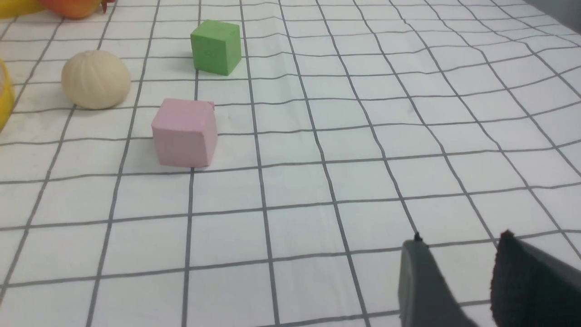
What's the depth of the surface at (x=553, y=27) in this frame? Round it.
Somewhere near 51 cm.
How much extra depth does the surface at (x=414, y=206) have over the surface at (x=559, y=305)? Round it.
Around 19 cm deeper.
Which of the surface at (x=304, y=86) and the surface at (x=9, y=197) is at the front, depth-wise?
It's the surface at (x=9, y=197).
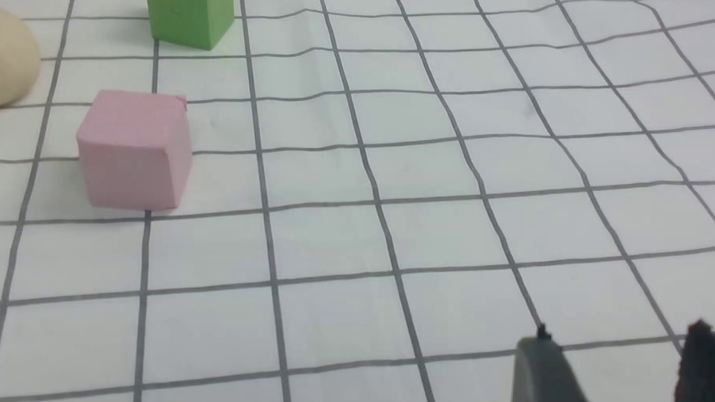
What's the depth of the surface at (x=325, y=75) in this frame? Round it.
Somewhere near 38 cm.
How much extra depth does the surface at (x=636, y=12) have over the surface at (x=292, y=231)? Round it.
Around 17 cm deeper.
Which of the surface at (x=19, y=305) and the surface at (x=143, y=97) is at the front, depth-wise?
It's the surface at (x=19, y=305).
